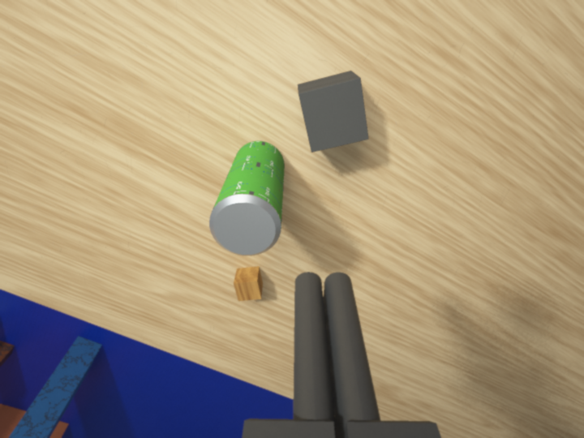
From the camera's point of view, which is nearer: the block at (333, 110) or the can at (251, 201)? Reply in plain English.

The can, I think.

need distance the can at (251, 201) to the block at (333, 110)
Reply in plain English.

112 millimeters

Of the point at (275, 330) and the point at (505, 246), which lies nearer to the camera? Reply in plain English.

Pretty sure it's the point at (505, 246).

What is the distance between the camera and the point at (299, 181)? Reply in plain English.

The point at (299, 181) sits about 371 millimeters away.

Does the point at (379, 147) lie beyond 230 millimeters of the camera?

yes

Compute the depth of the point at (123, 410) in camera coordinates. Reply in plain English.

Roughly 1923 millimeters.

